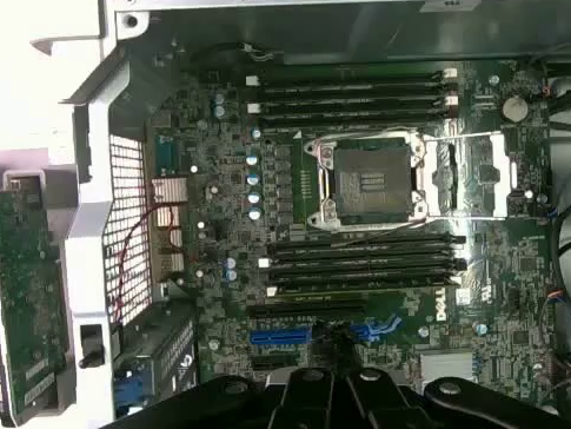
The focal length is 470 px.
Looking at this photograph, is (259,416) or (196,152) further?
(196,152)

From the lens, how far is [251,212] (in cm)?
35.3

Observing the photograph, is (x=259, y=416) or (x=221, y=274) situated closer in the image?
(x=259, y=416)

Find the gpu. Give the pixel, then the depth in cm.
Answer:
(25, 294), 32.5 cm

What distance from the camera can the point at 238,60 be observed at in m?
0.331

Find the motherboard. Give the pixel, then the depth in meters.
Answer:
(406, 217), 0.354 meters

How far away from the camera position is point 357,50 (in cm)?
31.7

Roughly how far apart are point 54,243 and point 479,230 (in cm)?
32.6

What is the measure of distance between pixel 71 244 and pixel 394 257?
0.762 ft

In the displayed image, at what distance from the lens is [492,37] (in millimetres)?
287

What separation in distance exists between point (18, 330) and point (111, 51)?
0.210 m

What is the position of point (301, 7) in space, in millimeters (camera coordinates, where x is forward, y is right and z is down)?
(212, 8, -96)

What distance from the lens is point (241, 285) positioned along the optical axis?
36.3 cm

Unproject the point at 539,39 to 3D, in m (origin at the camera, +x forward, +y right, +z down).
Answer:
(0.296, 0.171, -0.117)

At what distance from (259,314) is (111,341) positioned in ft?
0.513

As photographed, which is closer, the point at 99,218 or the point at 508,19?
the point at 99,218

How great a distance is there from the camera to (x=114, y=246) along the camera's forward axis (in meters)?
0.251

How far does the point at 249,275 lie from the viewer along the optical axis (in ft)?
1.188

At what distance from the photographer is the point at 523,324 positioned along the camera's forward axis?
36.0 centimetres
